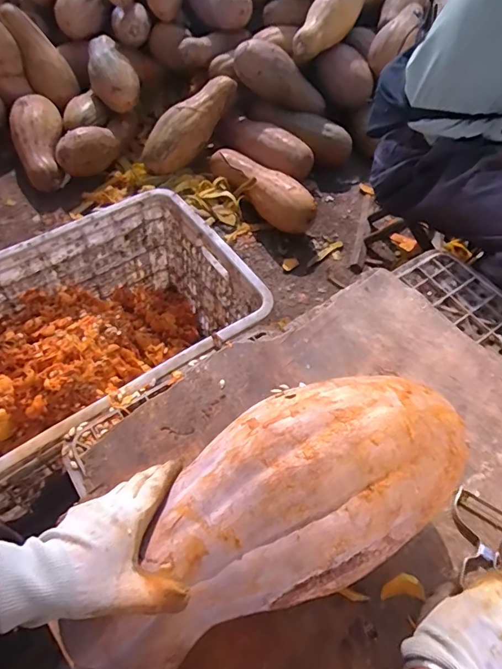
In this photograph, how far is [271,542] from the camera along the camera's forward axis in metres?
0.352

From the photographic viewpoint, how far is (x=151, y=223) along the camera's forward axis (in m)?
0.833

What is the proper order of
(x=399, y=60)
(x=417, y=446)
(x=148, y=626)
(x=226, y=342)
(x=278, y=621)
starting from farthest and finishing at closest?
(x=399, y=60) → (x=226, y=342) → (x=278, y=621) → (x=417, y=446) → (x=148, y=626)

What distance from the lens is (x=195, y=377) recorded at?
1.903 feet

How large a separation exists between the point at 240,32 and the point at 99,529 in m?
1.357

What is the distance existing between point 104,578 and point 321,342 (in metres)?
0.409

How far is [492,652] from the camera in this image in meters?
0.382

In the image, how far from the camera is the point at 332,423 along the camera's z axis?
0.376m

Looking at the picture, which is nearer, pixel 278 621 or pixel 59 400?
pixel 278 621

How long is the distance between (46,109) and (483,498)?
4.268 feet

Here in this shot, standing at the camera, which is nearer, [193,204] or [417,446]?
[417,446]

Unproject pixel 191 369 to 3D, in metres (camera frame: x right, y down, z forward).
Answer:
(-0.082, 0.048, 0.601)

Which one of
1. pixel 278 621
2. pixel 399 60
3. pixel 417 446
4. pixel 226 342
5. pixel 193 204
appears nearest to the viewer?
pixel 417 446

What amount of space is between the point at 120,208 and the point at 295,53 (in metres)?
0.760

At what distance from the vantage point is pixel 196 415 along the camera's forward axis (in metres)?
0.556

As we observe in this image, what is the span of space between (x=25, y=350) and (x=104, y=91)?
77.9 cm

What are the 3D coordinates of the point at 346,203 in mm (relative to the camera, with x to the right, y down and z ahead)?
(270, -370, 1238)

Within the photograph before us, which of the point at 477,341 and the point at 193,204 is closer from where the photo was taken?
the point at 477,341

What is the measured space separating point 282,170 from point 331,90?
1.069 ft

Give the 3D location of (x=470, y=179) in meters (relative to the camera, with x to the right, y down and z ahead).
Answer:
(0.360, -0.255, 0.726)

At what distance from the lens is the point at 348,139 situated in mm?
1243

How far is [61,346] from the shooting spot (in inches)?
27.53

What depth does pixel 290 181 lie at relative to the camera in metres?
1.090
